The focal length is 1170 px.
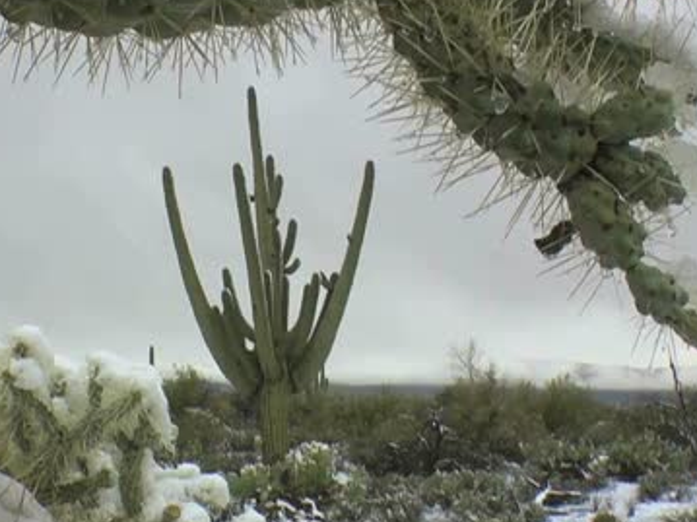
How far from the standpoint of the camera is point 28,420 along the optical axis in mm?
4621

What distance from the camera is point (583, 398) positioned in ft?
57.9

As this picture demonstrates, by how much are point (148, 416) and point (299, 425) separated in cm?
862

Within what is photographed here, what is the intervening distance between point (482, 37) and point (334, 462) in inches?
346

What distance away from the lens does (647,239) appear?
2.06 m

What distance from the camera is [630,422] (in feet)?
51.0

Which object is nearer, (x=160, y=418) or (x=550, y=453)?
(x=160, y=418)

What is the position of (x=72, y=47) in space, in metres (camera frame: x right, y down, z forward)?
(-0.48, -0.37, 2.00)

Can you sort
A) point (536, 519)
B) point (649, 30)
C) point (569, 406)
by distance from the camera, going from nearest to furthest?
1. point (649, 30)
2. point (536, 519)
3. point (569, 406)

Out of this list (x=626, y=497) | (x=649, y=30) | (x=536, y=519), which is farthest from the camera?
(x=626, y=497)

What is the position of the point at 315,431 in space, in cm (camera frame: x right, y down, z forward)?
(-39, 199, 1357)

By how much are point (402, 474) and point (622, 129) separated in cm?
985

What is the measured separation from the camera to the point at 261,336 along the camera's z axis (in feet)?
24.0

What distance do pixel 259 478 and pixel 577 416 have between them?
904 centimetres

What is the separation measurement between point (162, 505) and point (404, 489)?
14.3 feet

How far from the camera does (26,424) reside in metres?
4.62

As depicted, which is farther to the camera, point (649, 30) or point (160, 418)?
point (160, 418)

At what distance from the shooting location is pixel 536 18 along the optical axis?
2105mm

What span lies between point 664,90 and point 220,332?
17.8ft

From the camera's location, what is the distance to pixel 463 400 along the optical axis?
15.5m

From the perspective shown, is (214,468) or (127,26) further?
(214,468)

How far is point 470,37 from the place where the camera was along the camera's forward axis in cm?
201

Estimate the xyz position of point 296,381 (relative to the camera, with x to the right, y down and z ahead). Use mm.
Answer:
(-353, 805, 7790)
